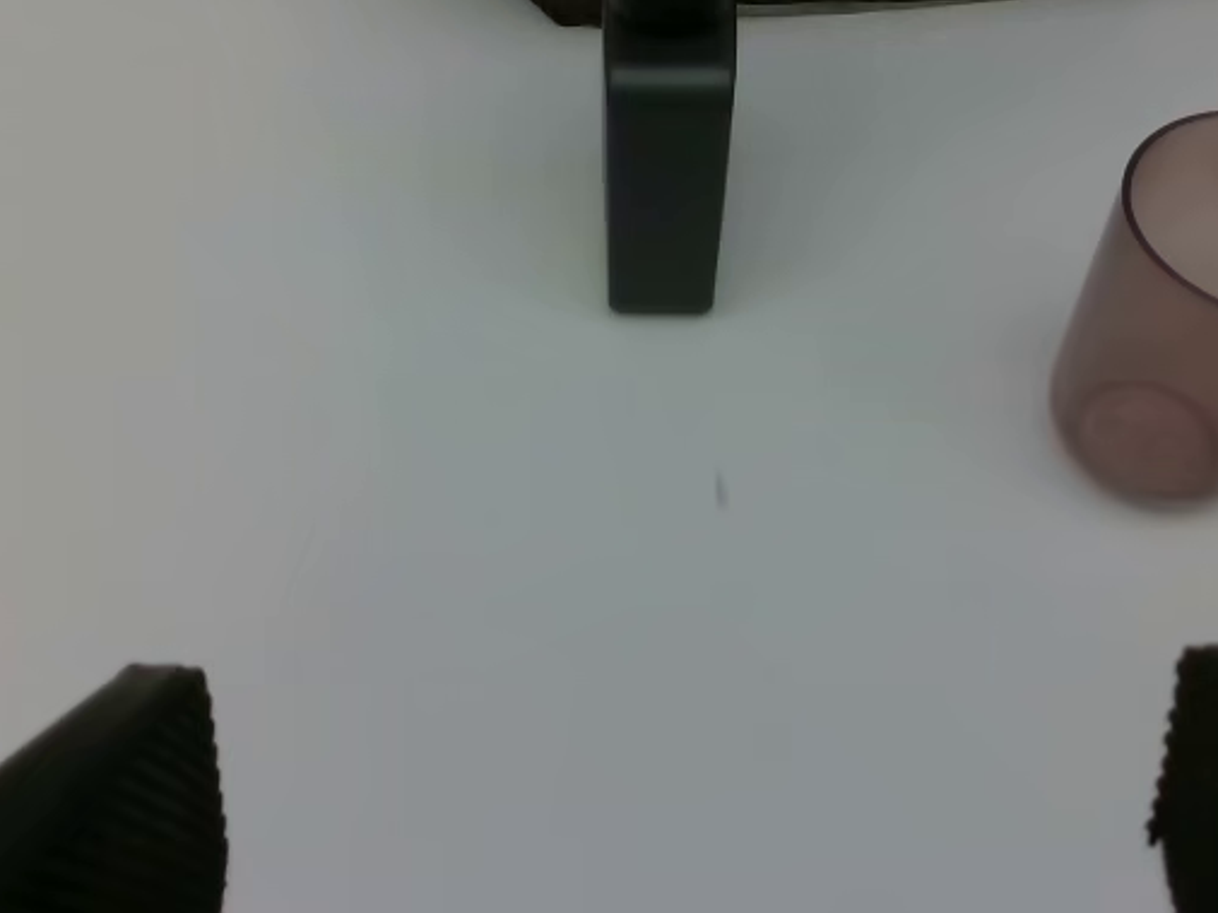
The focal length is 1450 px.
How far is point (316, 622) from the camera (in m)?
0.39
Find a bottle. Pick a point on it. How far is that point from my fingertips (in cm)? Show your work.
Where the fingertips would meet: at (691, 703), depth: about 12.4 cm
Bottle: at (667, 145), depth: about 38.1 cm
Forward = object depth - fingertip depth = 38.1 - 12.4 = 25.7 cm
Right of the fingertips: about 0.1 cm
Down from the fingertips: about -8.3 cm
Total distance = sqrt(forward^2 + right^2 + down^2) = sqrt(25.7^2 + 0.1^2 + (-8.3)^2) = 27.0 cm
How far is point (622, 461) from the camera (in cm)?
41.8
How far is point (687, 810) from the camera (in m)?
0.36
